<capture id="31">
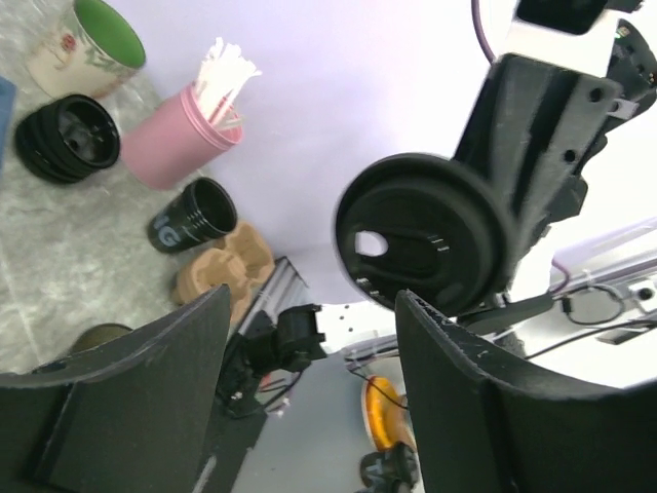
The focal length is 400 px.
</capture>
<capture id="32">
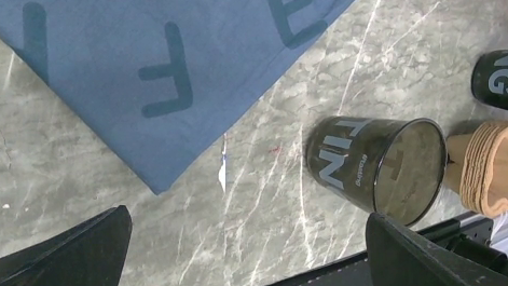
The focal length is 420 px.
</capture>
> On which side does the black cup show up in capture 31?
left
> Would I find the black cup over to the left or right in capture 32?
right
